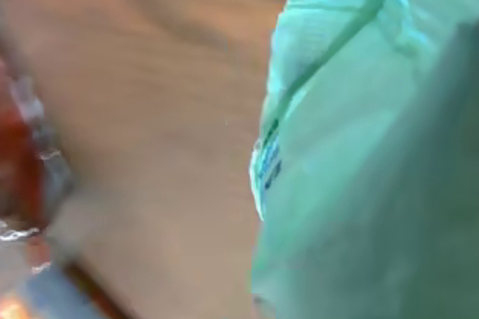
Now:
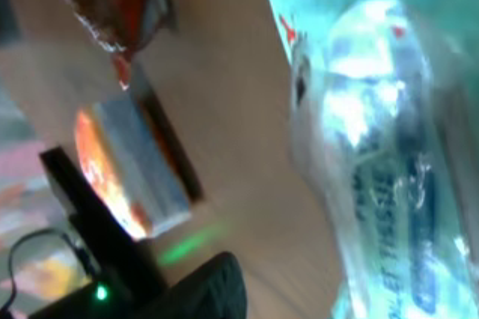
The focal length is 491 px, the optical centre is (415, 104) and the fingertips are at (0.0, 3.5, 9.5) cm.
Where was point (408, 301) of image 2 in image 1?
out of view
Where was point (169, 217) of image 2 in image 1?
out of view
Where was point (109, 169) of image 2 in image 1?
out of view
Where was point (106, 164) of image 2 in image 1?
out of view
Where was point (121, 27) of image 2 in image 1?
[24, 211]
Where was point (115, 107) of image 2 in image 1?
[41, 282]
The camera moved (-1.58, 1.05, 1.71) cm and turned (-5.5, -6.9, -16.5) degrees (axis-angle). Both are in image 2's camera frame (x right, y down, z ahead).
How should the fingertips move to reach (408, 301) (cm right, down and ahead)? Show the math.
Match in image 1: out of view, so can't triangulate
Depth by eye ~ 8.2 cm
Right of the camera = (x - centre x) * depth / focal length = (408 - 415) * 8.2 / 491 = -0.1 cm
Down from the camera = (y - centre y) * depth / focal length = (301 - 104) * 8.2 / 491 = 3.3 cm
From the fingertips = (right, down, depth) - fingertips = (-0.1, 3.3, 8.2) - (0.0, 3.5, 9.5) = (-0.1, -0.2, -1.3) cm
Would the fingertips close on that exact spot? yes
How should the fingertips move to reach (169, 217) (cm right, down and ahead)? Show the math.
Match in image 1: out of view, so can't triangulate
Depth by eye ~ 24.6 cm
Right of the camera ~ -12.5 cm
Down from the camera ~ 5.7 cm
From the fingertips = (right, down, depth) - fingertips = (-12.5, 5.7, 24.6) - (0.0, 3.5, 9.5) = (-12.5, 2.2, 15.1) cm
Would the fingertips close on that exact spot? no
